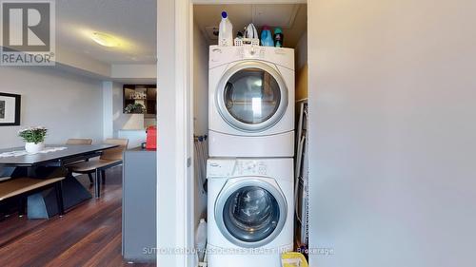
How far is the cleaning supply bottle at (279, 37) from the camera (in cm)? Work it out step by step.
Opposite edges: (278, 27), (278, 47)
True span ≈ 16.9 cm
Span in the image = 47 − 27 = 20 px
Focal length ≈ 230 px
Depth = focal length × true span ÷ span in the image = 230 × 16.9 ÷ 20 = 194.3 cm
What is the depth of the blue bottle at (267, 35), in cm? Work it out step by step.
Opposite edges: (266, 26), (266, 46)
True span ≈ 16.7 cm
Span in the image = 46 − 26 = 20 px
Depth = focal length × true span ÷ span in the image = 230 × 16.7 ÷ 20 = 192.1 cm
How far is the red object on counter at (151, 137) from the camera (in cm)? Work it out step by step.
Opposite edges: (152, 125), (150, 149)
True span ≈ 20.0 cm
Span in the image = √((152 − 150)² + (149 − 125)²) = 24 px
Depth = focal length × true span ÷ span in the image = 230 × 20.0 ÷ 24 = 191.7 cm
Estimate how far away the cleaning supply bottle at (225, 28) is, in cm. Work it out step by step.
Opposite edges: (225, 10), (225, 46)
True span ≈ 26.6 cm
Span in the image = 46 − 10 = 36 px
Depth = focal length × true span ÷ span in the image = 230 × 26.6 ÷ 36 = 169.9 cm
